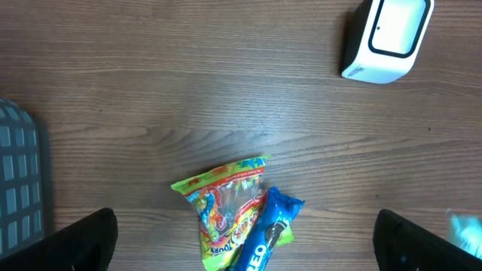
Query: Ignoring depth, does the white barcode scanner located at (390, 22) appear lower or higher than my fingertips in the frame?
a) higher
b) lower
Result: a) higher
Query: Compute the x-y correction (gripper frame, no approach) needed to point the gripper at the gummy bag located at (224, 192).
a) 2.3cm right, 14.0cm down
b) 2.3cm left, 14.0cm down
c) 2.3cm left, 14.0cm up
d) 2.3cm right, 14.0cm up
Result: b) 2.3cm left, 14.0cm down
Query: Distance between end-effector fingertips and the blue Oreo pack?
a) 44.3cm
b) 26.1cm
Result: b) 26.1cm
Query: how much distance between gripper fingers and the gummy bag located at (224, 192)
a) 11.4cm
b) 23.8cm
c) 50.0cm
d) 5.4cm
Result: b) 23.8cm
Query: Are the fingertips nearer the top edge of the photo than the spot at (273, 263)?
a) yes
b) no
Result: a) yes
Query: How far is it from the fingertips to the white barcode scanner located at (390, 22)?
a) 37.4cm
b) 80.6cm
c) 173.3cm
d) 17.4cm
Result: a) 37.4cm
